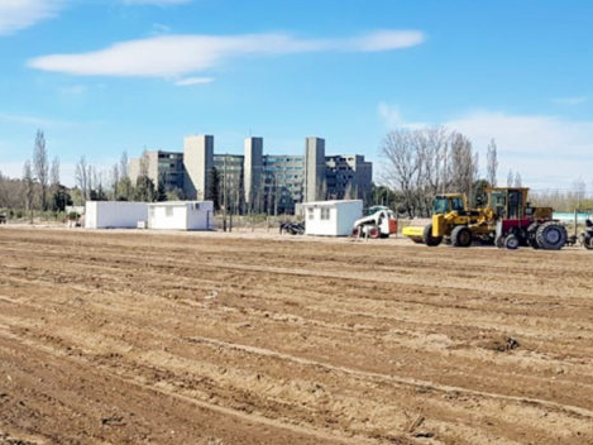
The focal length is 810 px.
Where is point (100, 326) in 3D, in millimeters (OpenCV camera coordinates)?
(-3338, 1783, 13525)

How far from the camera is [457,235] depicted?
1293 inches

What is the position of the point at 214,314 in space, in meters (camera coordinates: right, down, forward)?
(-1.54, 1.71, 15.08)

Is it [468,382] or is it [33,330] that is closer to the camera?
[468,382]

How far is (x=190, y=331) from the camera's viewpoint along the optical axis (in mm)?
13207

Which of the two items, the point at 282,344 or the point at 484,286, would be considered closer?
the point at 282,344

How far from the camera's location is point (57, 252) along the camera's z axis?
3071cm

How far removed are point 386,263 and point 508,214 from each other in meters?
9.13

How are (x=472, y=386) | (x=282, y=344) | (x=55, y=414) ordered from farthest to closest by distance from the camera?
(x=282, y=344), (x=472, y=386), (x=55, y=414)

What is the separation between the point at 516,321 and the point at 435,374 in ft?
14.6

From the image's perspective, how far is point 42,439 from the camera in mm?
7373

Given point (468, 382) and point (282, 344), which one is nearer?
point (468, 382)

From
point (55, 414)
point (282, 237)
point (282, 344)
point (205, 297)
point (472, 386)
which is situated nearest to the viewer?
point (55, 414)

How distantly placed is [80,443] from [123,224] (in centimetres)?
5436

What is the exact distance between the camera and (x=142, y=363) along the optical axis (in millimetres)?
11000

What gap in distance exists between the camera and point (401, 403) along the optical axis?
9.20m

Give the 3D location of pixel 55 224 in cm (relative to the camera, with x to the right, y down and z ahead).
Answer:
(-2199, 14, 7198)

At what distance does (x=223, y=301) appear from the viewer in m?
16.8

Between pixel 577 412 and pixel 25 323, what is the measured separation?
9.17m

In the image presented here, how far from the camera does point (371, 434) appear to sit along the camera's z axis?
813 centimetres

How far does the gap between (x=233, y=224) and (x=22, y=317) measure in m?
58.1

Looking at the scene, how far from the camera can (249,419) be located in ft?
27.7

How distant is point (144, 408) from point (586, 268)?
1788 centimetres
